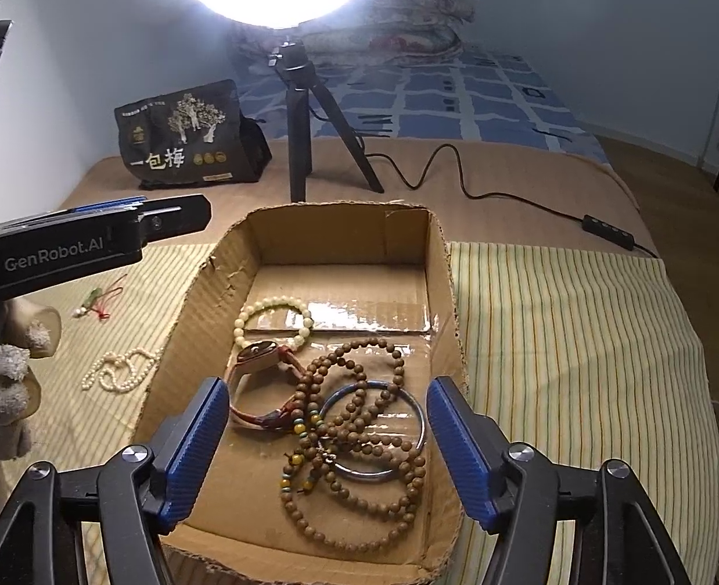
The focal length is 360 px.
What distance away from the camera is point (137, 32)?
0.562 metres

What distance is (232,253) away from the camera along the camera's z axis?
0.280 metres

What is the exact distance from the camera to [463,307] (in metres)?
0.280

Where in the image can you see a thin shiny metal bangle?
(413,414)

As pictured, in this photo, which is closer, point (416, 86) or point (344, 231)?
point (344, 231)

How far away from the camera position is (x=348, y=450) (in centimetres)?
19.8

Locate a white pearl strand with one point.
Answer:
(119, 370)

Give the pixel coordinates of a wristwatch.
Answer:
(259,385)

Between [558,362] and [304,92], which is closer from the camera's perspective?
[558,362]

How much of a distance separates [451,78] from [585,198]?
1.958ft

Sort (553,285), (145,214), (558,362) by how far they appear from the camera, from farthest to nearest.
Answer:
(553,285)
(558,362)
(145,214)

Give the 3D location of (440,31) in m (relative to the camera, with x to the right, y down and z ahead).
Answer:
(0.249, -0.735, 0.800)

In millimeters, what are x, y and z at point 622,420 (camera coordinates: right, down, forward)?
(194, 92, 196)

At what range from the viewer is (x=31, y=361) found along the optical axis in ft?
0.871

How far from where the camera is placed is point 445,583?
14.8cm

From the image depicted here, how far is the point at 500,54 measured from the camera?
1.078m

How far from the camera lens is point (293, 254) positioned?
316 millimetres

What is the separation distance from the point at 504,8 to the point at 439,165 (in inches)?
47.27

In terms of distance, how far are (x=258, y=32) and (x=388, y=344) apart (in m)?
1.079

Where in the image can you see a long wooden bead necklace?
[358, 460]

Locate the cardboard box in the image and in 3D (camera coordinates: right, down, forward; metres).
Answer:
[442, 309], at (0.055, 0.011, 0.230)

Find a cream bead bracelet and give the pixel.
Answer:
[272,324]

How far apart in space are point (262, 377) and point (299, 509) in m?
0.101
